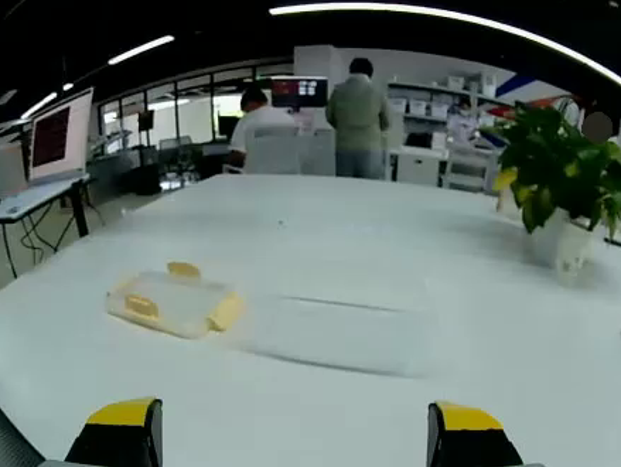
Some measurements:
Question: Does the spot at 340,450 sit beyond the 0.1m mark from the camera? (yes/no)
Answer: yes

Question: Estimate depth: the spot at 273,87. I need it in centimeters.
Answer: 314.3cm

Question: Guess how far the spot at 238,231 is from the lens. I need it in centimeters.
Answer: 61.3cm

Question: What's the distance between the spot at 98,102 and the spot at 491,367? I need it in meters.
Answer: 7.477m

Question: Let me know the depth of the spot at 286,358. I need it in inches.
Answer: 10.9in

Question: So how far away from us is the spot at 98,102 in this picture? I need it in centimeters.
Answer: 499.5cm

